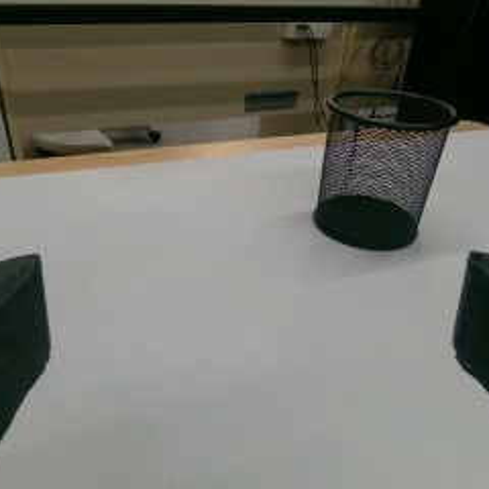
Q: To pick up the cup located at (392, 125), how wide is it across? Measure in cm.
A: Around 7.4 cm across.
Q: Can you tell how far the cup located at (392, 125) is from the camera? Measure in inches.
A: Estimated at 11.1 in.
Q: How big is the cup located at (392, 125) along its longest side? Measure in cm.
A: around 12.8 cm
